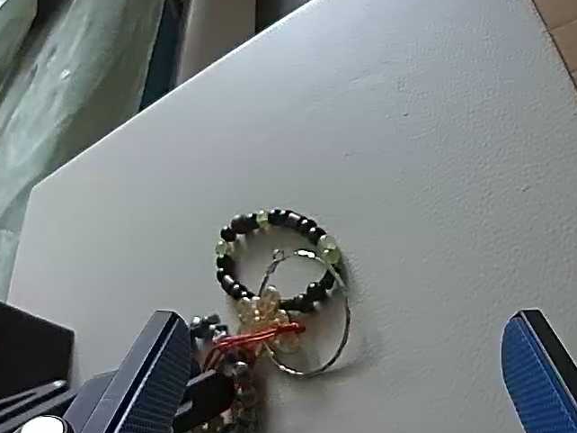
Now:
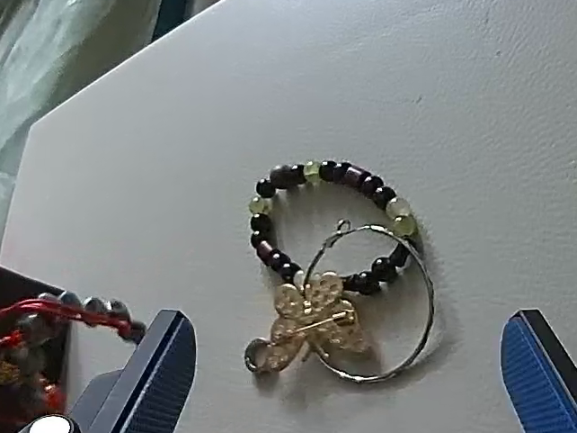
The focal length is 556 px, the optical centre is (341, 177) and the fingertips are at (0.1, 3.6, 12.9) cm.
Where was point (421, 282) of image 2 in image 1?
[346, 300]
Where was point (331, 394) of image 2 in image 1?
[281, 396]
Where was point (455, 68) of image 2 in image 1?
[375, 128]
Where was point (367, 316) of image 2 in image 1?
[305, 330]
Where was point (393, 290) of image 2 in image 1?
[325, 309]
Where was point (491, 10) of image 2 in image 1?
[405, 76]
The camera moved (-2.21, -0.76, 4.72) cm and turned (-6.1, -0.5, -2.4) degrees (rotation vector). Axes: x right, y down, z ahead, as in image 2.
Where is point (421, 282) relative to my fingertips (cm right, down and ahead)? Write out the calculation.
In image 1: (346, 300)
Lens distortion: small
With the camera's turn undone = (346, 300) rotated by (6.1, 0.5, 2.4) degrees = (347, 239)
Disparity in x = 347 − 421 = -74 px
Pixels from centre = 347 − 341 = 6 px
Depth = (focal length × move right − pixels from centre × move ahead) / disparity = (556 × (-2.21) − 6 × 4.72) / (-74) = (-1228.76 − 28.32) / (-74) = -1257.08 / (-74) = 17.0 cm
Right of the camera = (x − centre x) × depth / focal length = (421 − 341) × 17.0 / 556 = 2.4 cm
Down from the camera = (y − centre y) × depth / focal length = (282 − 177) × 17.0 / 556 = 3.2 cm
From the fingertips = (right, down, depth) − fingertips = (2.4, 3.2, 17.0) − (0.1, 3.6, 12.9) = (2.3, -0.4, 4.1) cm
Between the fingers? no
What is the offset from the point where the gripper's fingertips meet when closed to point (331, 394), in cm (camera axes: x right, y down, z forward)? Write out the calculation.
In image 1: (281, 396)
Lens distortion: large, but it has little effect on this depth
With the camera's turn undone = (281, 396) rotated by (6.1, 0.5, 2.4) degrees = (280, 328)
Disparity in y = 328 − 394 = -66 px
Pixels from centre = 328 − 177 = 151 px
Depth = (focal length × move down − pixels from centre × move ahead) / disparity = (556 × (-0.76) − 151 × 4.72) / (-66) = (-422.56 − 712.72) / (-66) = -1135.28 / (-66) = 17.2 cm
Right of the camera ≈ -0.3 cm
Down from the camera ≈ 7.1 cm
From the fingertips = (right, down, depth) − fingertips = (-0.3, 7.1, 17.2) − (0.1, 3.6, 12.9) = (-0.4, 3.5, 4.3) cm
Between the fingers? no
